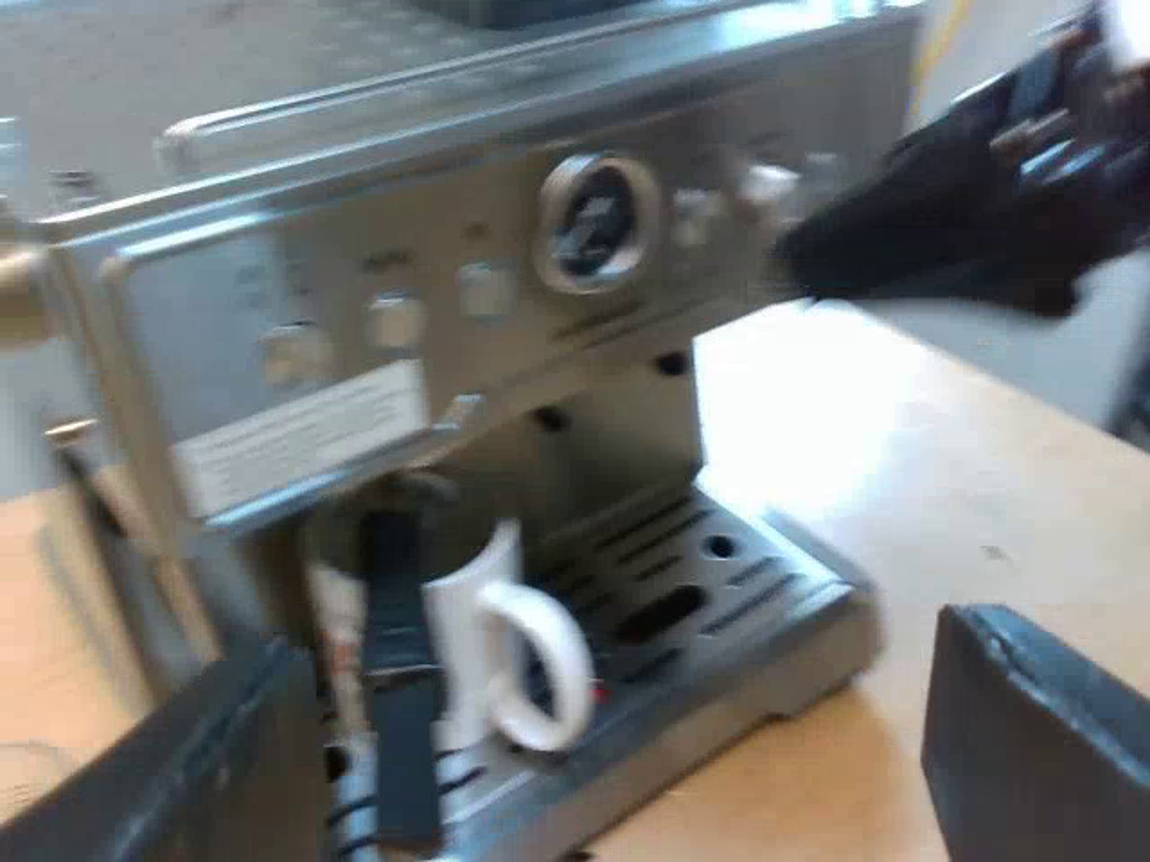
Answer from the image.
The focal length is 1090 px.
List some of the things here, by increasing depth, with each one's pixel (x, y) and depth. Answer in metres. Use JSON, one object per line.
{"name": "black portafilter", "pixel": [1037, 176], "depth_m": 0.249}
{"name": "silver espresso machine", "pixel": [504, 255], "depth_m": 0.314}
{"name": "white mug", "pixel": [473, 609], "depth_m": 0.405}

